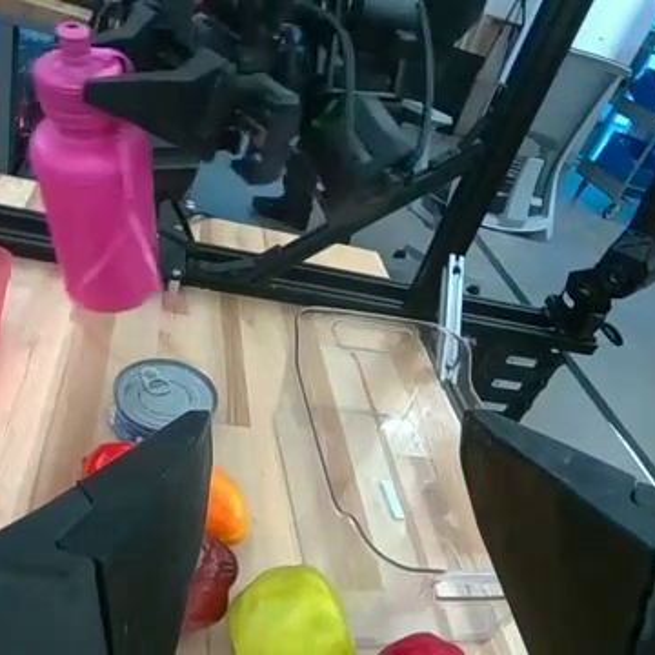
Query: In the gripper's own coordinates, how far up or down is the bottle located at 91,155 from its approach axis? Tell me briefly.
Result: The gripper should go 3.6 centimetres up.
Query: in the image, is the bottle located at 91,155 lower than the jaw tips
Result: No.
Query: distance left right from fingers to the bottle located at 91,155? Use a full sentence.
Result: To be in line with the bottle located at 91,155, the fingertips should slide 12.7 centimetres to the left.
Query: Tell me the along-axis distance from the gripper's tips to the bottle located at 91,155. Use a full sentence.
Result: The bottle located at 91,155 lies ahead of the gripper tips, along the gripper axis, by 25.8 centimetres.
